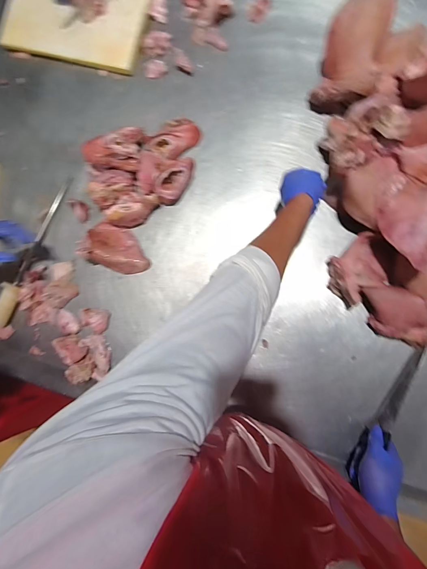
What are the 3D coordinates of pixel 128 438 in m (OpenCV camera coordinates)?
(-0.053, 0.097, 0.186)

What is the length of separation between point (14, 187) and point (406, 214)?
2.965ft

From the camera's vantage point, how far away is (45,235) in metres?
0.739

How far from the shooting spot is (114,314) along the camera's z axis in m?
0.708

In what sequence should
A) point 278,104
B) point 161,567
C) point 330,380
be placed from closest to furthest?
point 161,567 → point 330,380 → point 278,104

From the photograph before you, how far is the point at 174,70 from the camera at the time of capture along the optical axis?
2.385ft

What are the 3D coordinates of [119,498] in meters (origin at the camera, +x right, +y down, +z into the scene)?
(-0.051, 0.117, 0.162)

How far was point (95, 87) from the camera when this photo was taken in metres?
0.753

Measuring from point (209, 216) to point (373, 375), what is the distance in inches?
19.75

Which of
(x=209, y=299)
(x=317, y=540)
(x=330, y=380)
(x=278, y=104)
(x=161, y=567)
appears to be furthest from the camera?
(x=278, y=104)

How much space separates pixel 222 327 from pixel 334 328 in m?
0.412

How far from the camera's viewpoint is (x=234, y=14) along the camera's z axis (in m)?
0.711

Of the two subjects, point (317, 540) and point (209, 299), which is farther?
point (209, 299)

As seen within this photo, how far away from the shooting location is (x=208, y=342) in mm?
293

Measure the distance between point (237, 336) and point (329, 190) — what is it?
48.4cm

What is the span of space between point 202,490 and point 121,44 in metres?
0.931

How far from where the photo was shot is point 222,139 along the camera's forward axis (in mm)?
713

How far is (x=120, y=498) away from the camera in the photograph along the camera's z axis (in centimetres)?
16.2

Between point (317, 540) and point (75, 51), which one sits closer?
point (317, 540)

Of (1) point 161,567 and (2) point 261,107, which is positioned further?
(2) point 261,107

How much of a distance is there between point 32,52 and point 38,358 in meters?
0.785

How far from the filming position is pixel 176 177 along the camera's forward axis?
2.196 feet

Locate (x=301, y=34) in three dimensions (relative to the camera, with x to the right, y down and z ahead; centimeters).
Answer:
(20.9, -59.5, 70.7)
